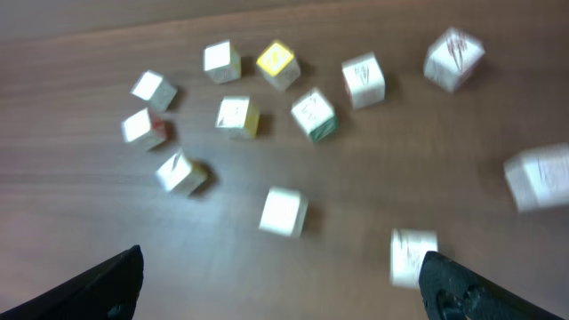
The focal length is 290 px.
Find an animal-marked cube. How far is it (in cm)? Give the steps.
Location: (455, 53)
Edges: (431, 45), (472, 71)
Size in the image = √((472 - 431)² + (71 - 45)²) = 49 px
Actual size ≈ 3.9 cm
Depth = focal length × actual size / size in the image = 290 × 3.9 / 49 = 23.1 cm
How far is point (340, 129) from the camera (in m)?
0.277
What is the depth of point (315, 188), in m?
0.268
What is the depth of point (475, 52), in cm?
23.1
